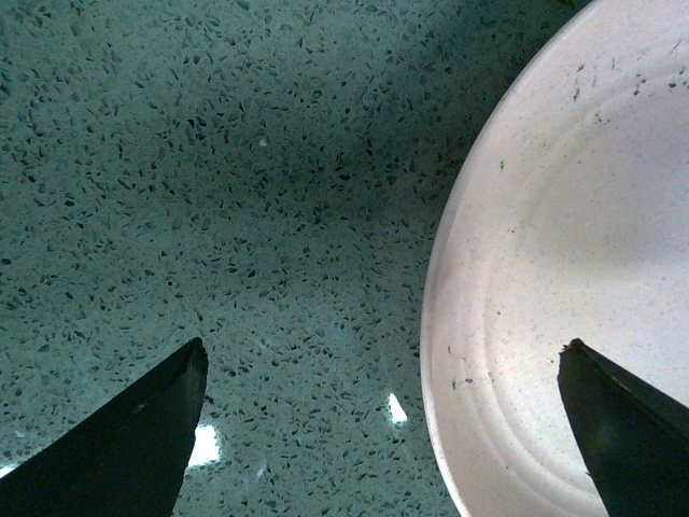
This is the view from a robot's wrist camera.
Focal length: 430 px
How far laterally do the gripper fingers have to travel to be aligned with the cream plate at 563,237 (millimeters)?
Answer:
Right by 64 mm
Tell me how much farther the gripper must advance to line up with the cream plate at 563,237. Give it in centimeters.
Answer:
5.0 cm
